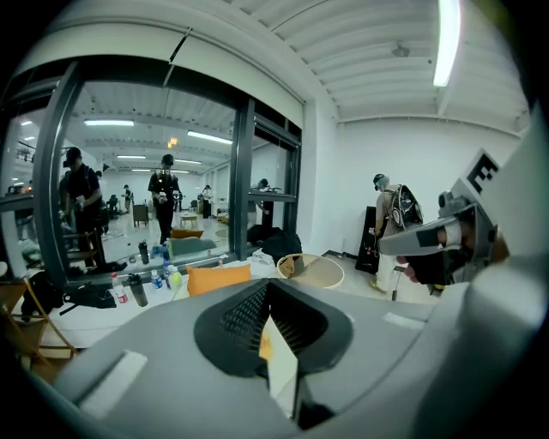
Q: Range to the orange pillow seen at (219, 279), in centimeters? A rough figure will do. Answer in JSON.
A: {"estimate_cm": 63}
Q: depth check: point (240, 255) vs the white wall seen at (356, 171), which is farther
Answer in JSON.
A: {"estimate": "white wall seen at (356, 171)"}
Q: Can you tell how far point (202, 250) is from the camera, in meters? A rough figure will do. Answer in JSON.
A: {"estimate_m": 1.43}
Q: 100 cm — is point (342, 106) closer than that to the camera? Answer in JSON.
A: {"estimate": false}
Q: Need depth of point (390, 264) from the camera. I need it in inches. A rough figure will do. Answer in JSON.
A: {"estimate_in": 47}
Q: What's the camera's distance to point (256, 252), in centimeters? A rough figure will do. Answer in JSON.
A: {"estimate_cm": 137}
